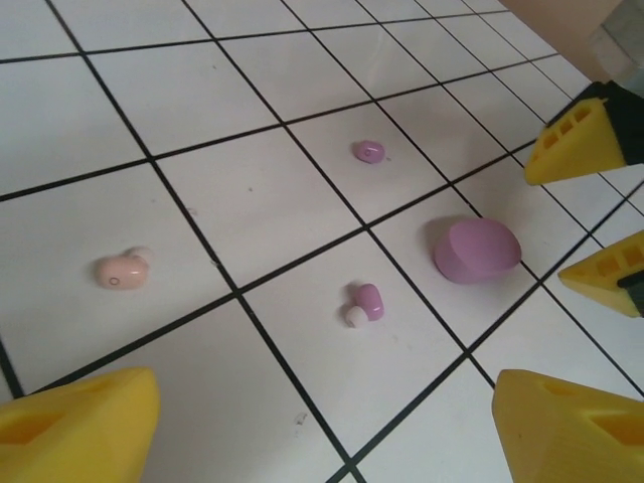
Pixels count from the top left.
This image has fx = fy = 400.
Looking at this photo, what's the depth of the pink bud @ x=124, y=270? 190 mm.
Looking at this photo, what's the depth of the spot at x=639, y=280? 184 mm.
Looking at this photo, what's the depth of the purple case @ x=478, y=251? 256 mm.
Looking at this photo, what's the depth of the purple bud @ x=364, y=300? 221 mm.
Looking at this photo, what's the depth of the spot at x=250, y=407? 184 mm.
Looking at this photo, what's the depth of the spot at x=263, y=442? 178 mm.
